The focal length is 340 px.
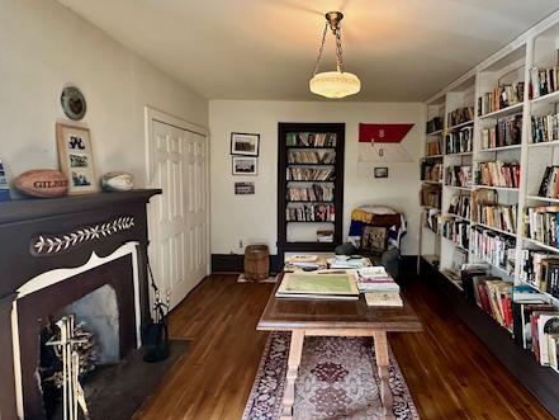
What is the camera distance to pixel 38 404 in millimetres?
1987

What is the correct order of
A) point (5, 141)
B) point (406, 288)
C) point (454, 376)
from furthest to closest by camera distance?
point (406, 288) → point (454, 376) → point (5, 141)

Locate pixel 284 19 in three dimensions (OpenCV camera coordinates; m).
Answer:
(0.05, -1.20, 2.10)

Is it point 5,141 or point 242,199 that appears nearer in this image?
point 5,141

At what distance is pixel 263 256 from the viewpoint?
176 inches

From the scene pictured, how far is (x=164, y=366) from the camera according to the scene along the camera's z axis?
8.58 ft

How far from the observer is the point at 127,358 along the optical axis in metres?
2.72

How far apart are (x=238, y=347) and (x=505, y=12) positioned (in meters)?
3.00

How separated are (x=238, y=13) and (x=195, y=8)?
0.25 m

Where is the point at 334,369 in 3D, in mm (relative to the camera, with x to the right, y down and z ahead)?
(408, 1126, 2457)

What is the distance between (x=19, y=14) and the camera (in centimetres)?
187

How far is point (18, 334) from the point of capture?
6.04 ft

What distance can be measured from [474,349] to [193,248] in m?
3.12

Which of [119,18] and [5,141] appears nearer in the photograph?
[5,141]

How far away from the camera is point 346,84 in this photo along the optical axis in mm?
2040

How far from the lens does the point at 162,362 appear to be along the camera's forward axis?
8.75 ft

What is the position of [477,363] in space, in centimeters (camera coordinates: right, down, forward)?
(148, 113, 241)

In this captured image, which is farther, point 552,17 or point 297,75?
point 297,75

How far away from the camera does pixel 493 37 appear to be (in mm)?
2214

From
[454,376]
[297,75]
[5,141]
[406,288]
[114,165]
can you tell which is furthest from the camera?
[406,288]

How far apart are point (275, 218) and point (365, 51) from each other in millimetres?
2678

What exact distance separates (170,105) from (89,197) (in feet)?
5.62

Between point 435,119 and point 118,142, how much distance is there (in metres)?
3.47
